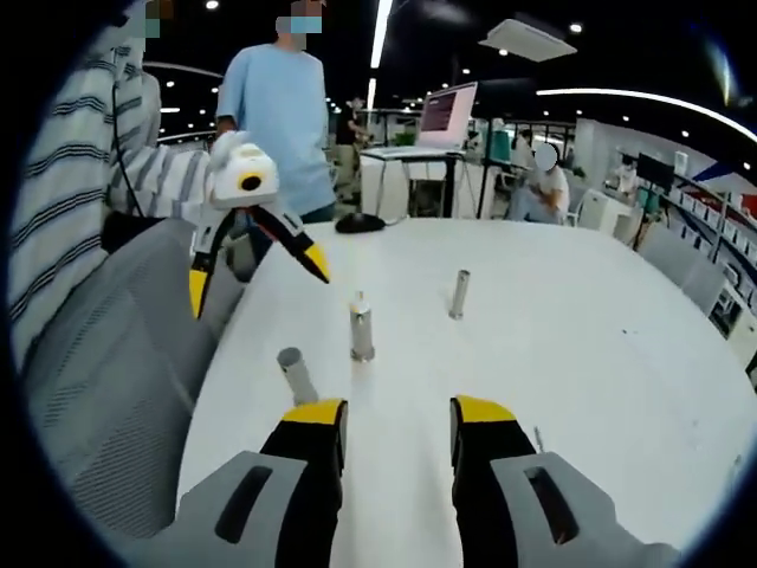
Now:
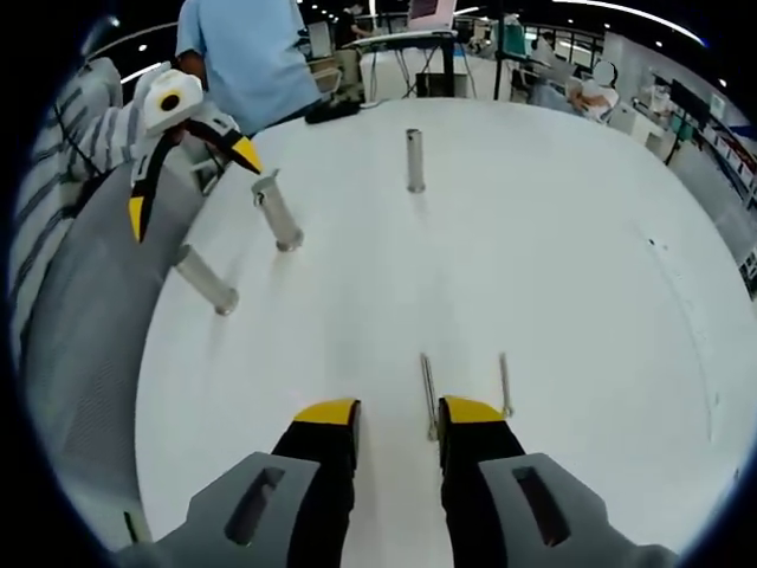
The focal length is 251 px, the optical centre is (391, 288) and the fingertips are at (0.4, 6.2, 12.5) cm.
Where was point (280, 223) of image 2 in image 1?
[365, 339]
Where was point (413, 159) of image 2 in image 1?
[459, 294]
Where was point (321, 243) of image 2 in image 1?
[390, 357]
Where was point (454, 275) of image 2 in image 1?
[495, 381]
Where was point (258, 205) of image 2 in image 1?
[353, 322]
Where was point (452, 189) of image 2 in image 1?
[481, 314]
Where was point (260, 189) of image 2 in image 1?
[358, 311]
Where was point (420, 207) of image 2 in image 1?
[461, 330]
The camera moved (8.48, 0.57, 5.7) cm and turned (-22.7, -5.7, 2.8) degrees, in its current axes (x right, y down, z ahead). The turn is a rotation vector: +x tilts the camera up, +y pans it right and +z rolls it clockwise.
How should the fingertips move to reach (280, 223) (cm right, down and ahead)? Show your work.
In image 1: (365, 339)
Lens distortion: too large to triangulate
Depth by eye: about 17.8 cm
Right of the camera: about -8.7 cm
Down from the camera: about -5.1 cm
From the fingertips = (right, down, depth) - fingertips = (-8.7, -5.1, 17.8) - (0.4, 6.2, 12.5) = (-9.1, -11.3, 5.3) cm
Would closing now pinch that exact spot? no
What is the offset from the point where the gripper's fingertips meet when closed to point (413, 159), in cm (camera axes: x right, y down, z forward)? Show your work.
In image 1: (459, 294)
Lens distortion: small
Corrected for the turn = (459, 294) rotated by (22.7, 5.7, -2.8) degrees = (491, 184)
Shift in x = 491 - 413 = 78 px
Pixels from centre = 491 - 391 = 100 px
Depth = (focal length * move right - pixels from centre * move ahead) / shift = (251 * 8.48 - 100 * 5.7) / 78 = (2128.48 - 570) / 78 = 1558.48 / 78 = 20.0 cm
Right of the camera: about 1.9 cm
Down from the camera: about -11.4 cm
From the fingertips = (right, down, depth) - fingertips = (1.9, -11.4, 20.0) - (0.4, 6.2, 12.5) = (1.5, -17.6, 7.5) cm
Would closing now pinch that exact spot? no
